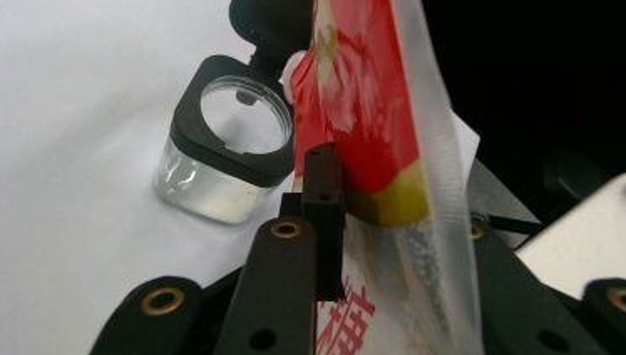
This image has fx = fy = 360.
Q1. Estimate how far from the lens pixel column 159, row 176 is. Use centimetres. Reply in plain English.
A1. Along the camera's viewing axis, pixel column 159, row 176 is 24.3 cm out.

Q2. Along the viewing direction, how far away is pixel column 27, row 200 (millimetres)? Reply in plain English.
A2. The distance between the lens and pixel column 27, row 200 is 213 mm.

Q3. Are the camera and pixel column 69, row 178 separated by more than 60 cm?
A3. No

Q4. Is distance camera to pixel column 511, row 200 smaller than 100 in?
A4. Yes

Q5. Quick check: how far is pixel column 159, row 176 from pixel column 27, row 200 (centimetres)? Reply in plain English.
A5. The distance from pixel column 159, row 176 to pixel column 27, row 200 is 7.3 cm.

